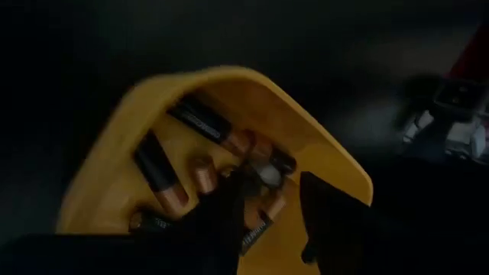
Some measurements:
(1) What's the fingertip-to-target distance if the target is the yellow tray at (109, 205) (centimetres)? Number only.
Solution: 7.5
